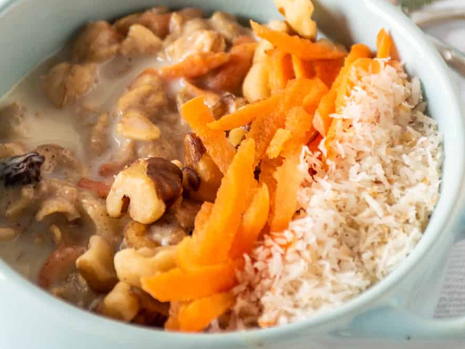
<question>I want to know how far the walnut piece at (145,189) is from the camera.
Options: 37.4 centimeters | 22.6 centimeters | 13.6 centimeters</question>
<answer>37.4 centimeters</answer>
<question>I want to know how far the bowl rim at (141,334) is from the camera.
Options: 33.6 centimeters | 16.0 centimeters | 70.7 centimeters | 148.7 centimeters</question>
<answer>33.6 centimeters</answer>
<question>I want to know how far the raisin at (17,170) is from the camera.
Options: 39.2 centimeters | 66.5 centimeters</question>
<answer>39.2 centimeters</answer>
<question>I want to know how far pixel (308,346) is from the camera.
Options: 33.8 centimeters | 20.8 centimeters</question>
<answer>33.8 centimeters</answer>
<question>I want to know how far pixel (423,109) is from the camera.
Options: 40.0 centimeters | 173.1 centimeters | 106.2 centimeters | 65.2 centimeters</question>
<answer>40.0 centimeters</answer>
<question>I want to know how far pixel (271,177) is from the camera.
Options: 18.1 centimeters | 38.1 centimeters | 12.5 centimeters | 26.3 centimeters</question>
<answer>38.1 centimeters</answer>
